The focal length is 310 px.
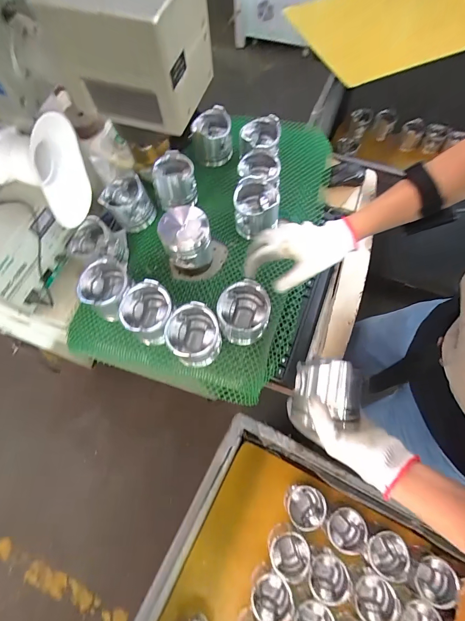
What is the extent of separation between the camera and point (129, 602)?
3.367 feet

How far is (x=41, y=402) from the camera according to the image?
1109 mm

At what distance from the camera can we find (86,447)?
114.8cm

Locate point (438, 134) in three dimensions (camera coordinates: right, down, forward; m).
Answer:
(0.836, -0.714, 1.243)

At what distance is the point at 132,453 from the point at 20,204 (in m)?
0.973

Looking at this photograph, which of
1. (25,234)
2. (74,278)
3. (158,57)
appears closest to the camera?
(158,57)

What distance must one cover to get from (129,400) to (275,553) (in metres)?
0.722

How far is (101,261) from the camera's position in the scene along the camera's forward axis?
55.9 centimetres

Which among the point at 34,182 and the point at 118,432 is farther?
the point at 118,432

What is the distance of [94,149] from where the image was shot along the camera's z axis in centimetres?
74.0

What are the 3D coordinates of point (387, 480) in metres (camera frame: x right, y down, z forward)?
(0.169, 0.185, 0.335)

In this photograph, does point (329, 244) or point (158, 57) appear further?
point (329, 244)

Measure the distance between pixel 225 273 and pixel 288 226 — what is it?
0.185 meters

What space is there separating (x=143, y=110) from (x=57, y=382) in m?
1.084

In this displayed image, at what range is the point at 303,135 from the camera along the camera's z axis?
32.71 inches

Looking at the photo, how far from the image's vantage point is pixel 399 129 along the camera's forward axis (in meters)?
1.283

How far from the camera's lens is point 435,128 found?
1.251 metres

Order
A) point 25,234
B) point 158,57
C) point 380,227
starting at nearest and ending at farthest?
point 158,57 → point 380,227 → point 25,234

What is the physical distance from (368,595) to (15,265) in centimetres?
101.2

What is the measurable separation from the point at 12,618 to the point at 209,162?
2.108 meters

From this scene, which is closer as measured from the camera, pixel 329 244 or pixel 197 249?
pixel 329 244

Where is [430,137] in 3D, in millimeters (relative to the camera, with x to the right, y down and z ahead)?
(803, -701, 1245)

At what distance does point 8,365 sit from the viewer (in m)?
1.055
